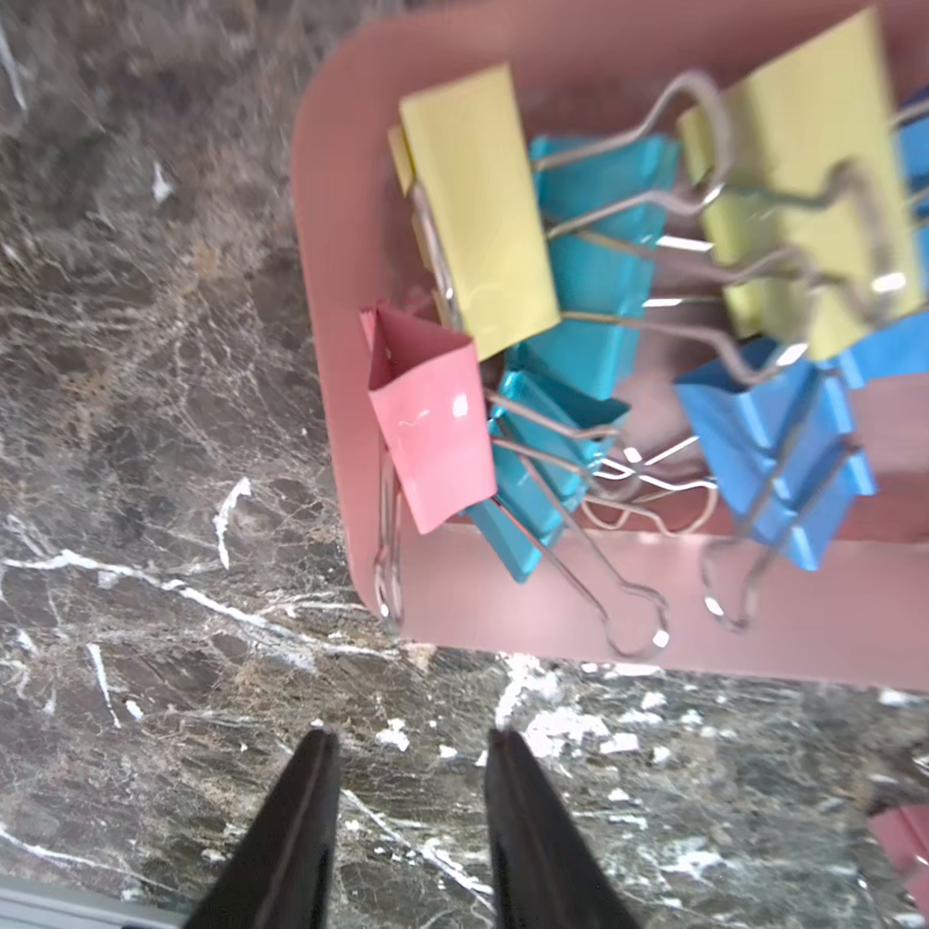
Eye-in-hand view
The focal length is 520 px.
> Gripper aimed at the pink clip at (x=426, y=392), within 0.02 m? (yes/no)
no
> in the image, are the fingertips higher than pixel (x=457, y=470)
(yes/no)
No.
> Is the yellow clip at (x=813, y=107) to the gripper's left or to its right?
right
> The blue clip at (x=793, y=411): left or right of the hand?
I'd say right.
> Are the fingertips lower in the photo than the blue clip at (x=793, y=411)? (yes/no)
Yes.
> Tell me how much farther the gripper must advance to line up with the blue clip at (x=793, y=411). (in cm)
Something like 5 cm.
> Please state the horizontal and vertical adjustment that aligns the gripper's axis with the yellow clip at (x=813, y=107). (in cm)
Move the gripper 7 cm to the right and 10 cm up.
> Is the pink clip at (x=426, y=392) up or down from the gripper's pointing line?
In the end effector's frame, the vertical direction toward the pink clip at (x=426, y=392) is up.
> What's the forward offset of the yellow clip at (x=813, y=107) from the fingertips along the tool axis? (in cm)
About 4 cm, forward only.
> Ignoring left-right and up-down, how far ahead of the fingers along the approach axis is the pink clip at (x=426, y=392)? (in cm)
Close to 5 cm.
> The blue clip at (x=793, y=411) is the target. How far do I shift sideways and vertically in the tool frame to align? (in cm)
The alignment correction needed for the blue clip at (x=793, y=411) in gripper coordinates is 9 cm to the right and 4 cm up.
